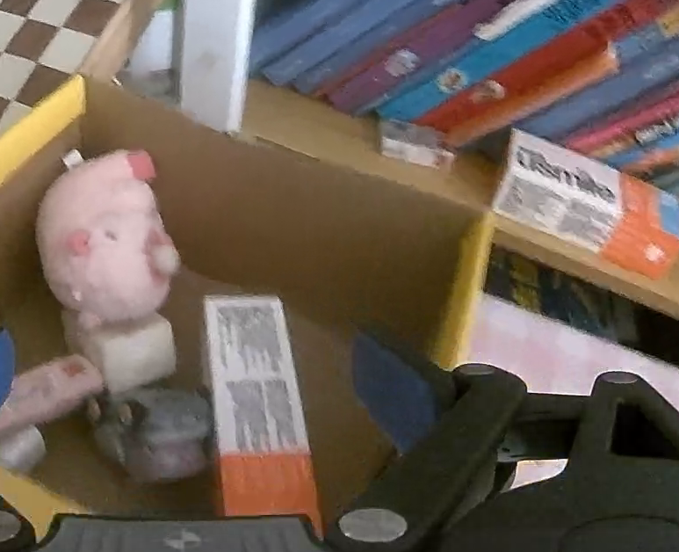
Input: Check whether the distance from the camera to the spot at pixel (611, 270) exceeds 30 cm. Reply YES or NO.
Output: YES
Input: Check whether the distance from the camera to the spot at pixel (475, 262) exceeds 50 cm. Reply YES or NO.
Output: NO
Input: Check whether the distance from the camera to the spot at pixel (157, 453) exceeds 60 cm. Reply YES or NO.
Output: NO
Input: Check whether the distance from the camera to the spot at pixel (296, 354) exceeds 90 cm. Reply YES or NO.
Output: NO
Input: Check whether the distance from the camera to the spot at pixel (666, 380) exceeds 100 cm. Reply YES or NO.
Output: NO
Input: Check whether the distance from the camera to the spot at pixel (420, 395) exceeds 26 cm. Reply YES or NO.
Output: NO
